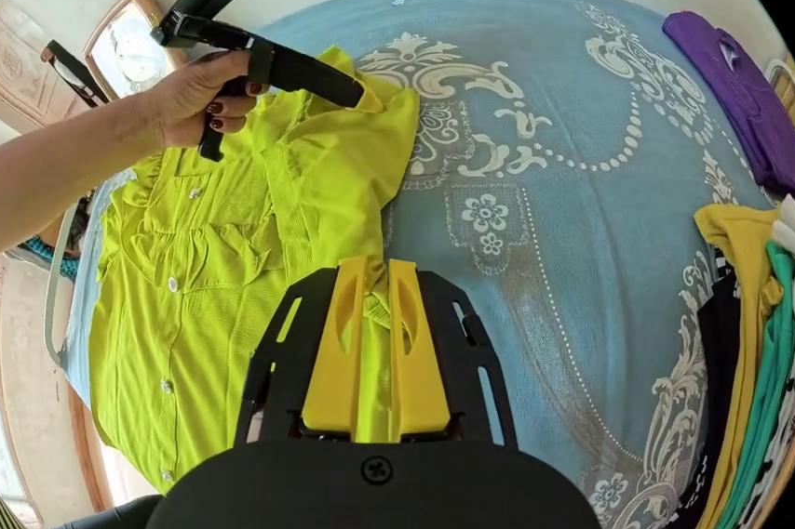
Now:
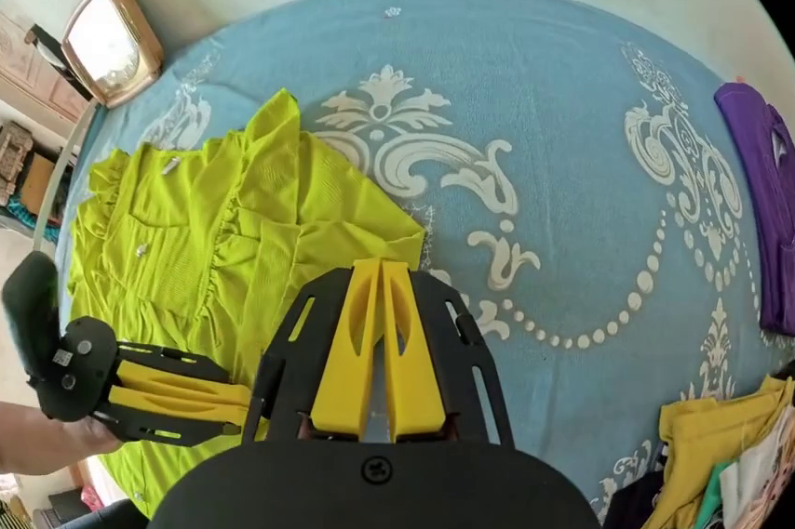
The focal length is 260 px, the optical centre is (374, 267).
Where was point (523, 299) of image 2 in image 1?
[548, 143]
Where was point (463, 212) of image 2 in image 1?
[485, 100]
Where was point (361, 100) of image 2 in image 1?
[391, 53]
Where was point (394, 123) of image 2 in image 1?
[420, 61]
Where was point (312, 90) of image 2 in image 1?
[350, 52]
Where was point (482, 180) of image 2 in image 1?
[493, 82]
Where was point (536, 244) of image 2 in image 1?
[543, 112]
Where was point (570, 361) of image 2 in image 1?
[601, 180]
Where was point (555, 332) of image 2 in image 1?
[580, 161]
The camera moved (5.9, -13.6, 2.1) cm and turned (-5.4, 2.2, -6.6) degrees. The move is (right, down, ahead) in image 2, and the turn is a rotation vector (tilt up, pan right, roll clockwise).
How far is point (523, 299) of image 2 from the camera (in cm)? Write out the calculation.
Match in image 1: (548, 143)
Lens distortion: too large to triangulate
Depth by eye ≈ 16.7 cm
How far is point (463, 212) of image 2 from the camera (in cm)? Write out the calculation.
Match in image 1: (485, 100)
Lens distortion: too large to triangulate
Depth by eye ≈ 18.9 cm
